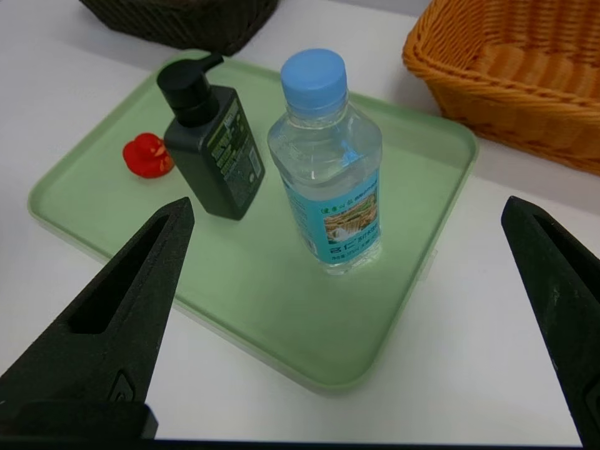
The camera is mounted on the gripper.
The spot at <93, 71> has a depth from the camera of 0.539 m.
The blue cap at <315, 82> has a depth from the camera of 0.201 m.
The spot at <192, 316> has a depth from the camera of 0.330 m.
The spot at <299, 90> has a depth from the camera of 0.202 m.
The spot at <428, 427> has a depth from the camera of 0.261 m.
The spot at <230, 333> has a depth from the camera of 0.312 m.
